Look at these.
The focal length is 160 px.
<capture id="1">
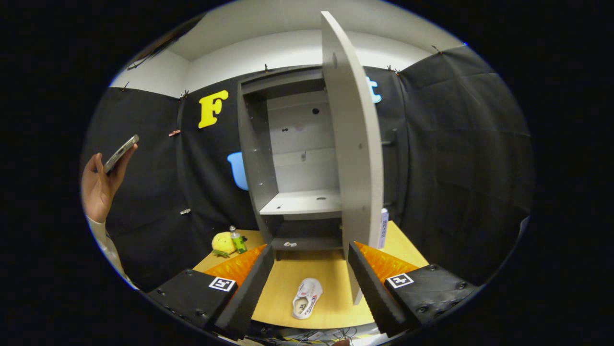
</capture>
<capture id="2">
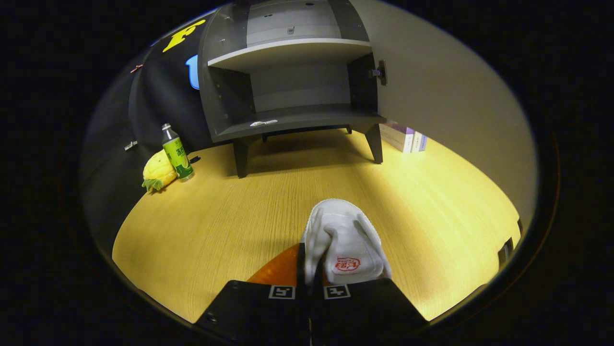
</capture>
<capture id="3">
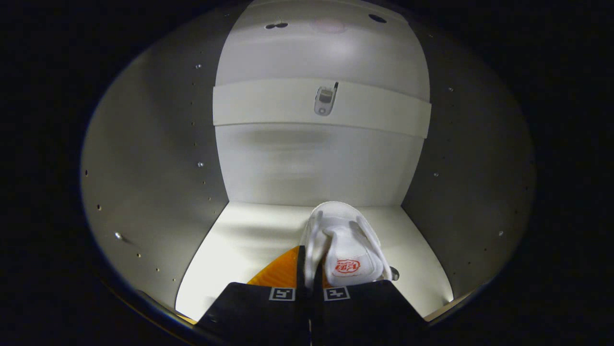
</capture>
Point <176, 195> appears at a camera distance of 13.1 centimeters.
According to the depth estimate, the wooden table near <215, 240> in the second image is 17.9 centimeters from the camera.
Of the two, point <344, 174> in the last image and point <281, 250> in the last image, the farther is point <344, 174> in the last image.
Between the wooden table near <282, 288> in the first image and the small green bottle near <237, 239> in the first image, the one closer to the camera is the wooden table.
